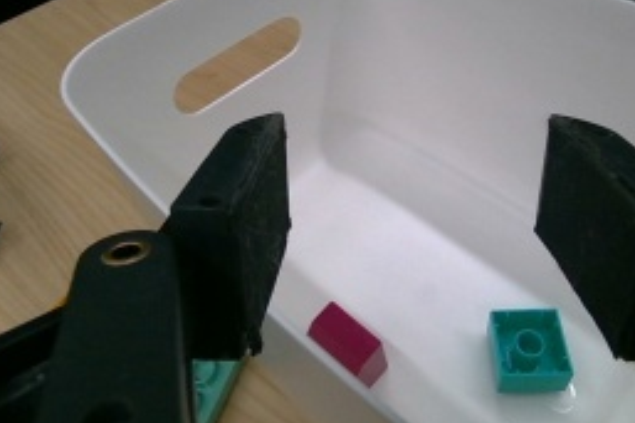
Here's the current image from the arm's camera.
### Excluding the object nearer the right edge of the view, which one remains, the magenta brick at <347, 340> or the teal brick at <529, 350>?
The magenta brick

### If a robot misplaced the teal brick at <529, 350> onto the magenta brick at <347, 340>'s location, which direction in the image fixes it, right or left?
Right

